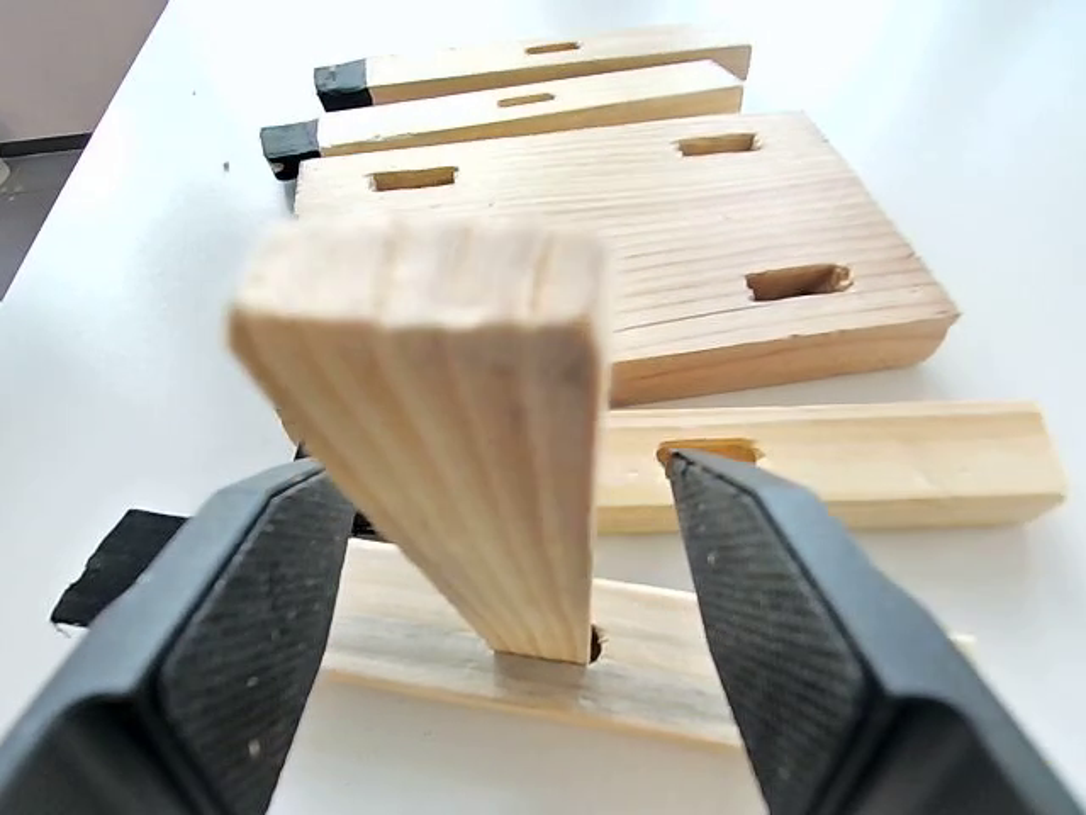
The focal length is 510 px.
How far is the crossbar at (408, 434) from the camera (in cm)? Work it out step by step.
Physical size ~ 3.2 cm
Opposite edges: (289, 426), (599, 449)
Apparent size = sqrt((599 - 289)**2 + (449 - 426)**2) = 311 px
Depth = focal length * physical size / apparent size = 510 * 3.2 / 311 = 5.2 cm
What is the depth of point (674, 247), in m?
0.197
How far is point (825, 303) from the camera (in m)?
0.180
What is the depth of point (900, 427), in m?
0.159
